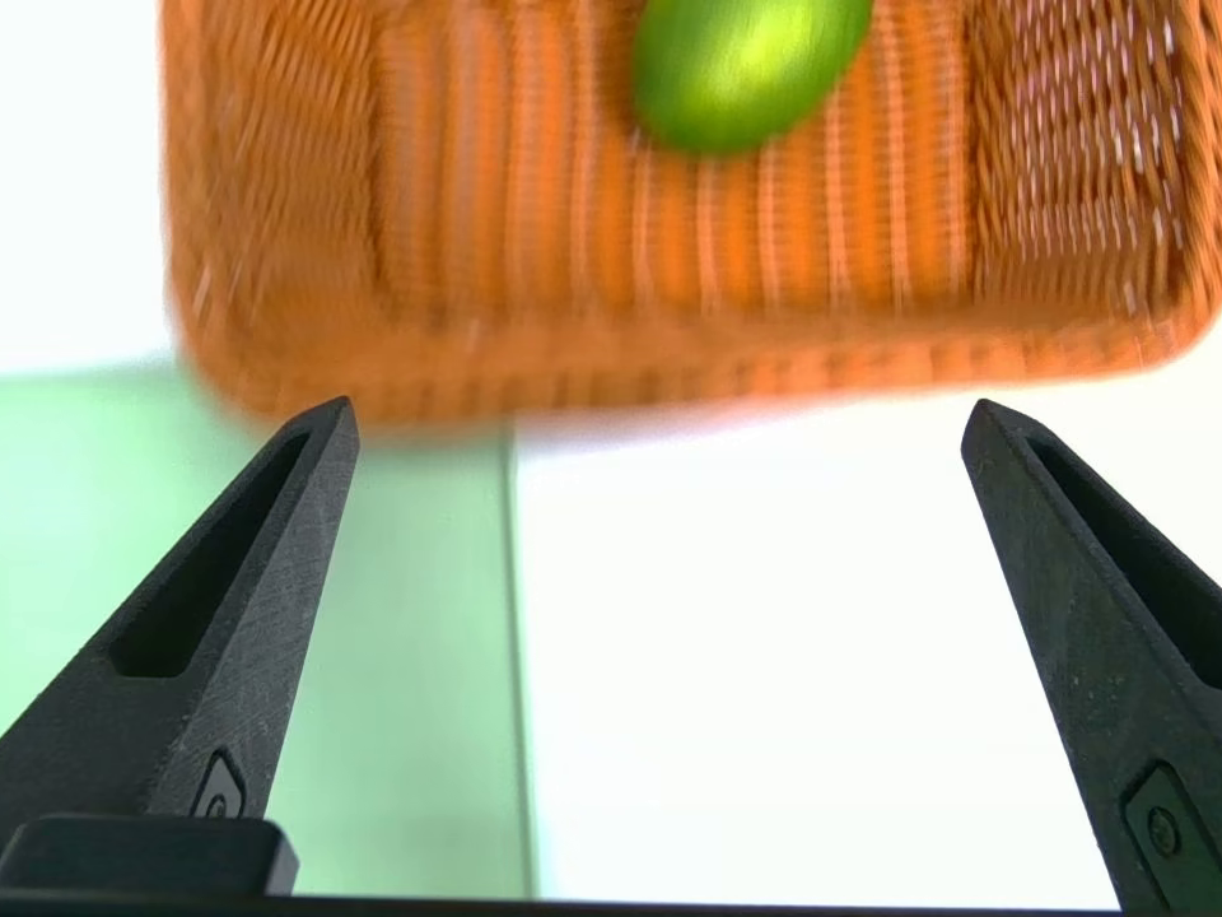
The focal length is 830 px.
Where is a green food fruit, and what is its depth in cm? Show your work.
Position in the image: (740, 59)
Opposite edges: (634, 77), (840, 77)
Apparent span = 840 - 634 = 206 px
Physical span ≈ 7.4 cm
Depth = focal length · physical span / apparent span = 830 · 7.4 / 206 = 29.8 cm
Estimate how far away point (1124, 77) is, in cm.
24.2
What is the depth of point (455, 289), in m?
0.311
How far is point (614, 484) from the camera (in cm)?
31.3
